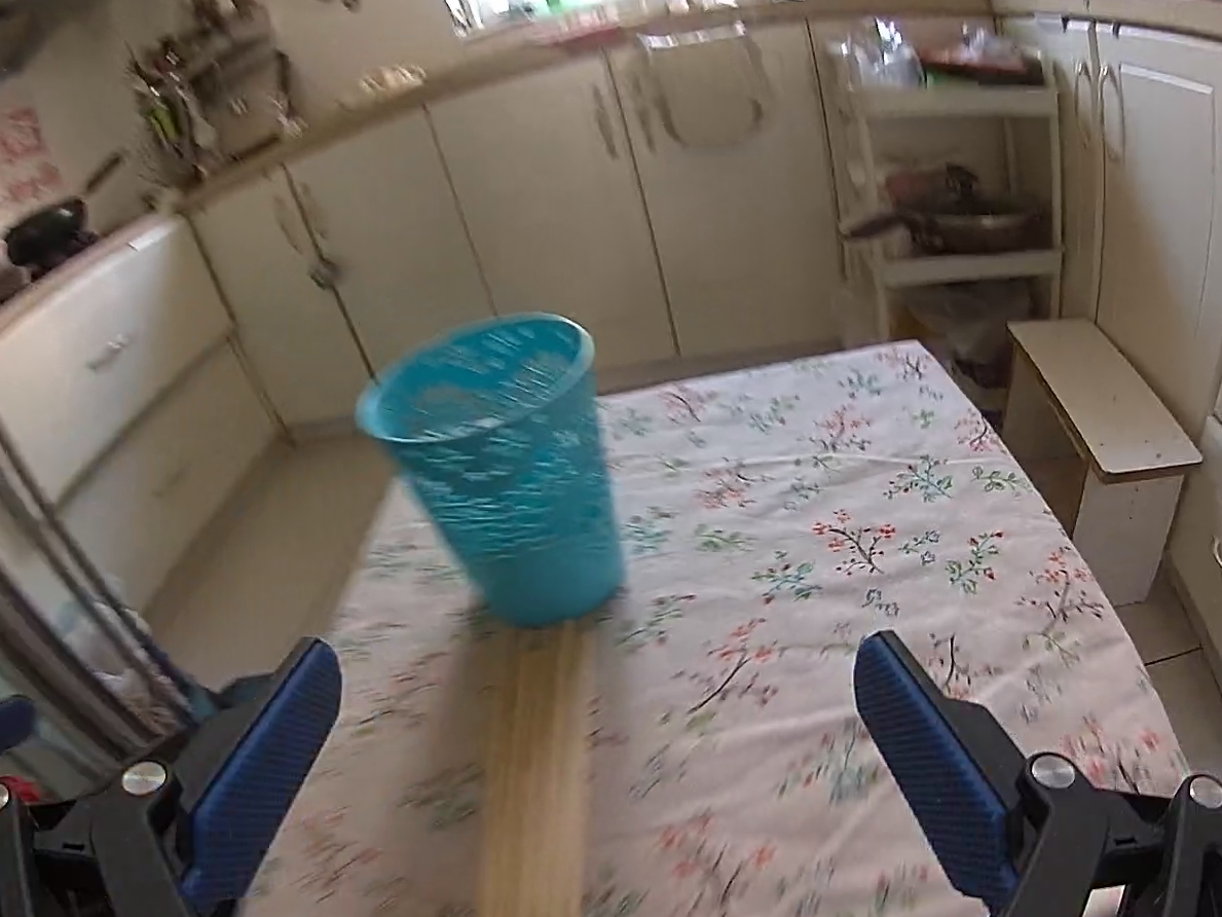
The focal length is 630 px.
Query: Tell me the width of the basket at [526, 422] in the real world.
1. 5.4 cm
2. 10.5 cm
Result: 2. 10.5 cm
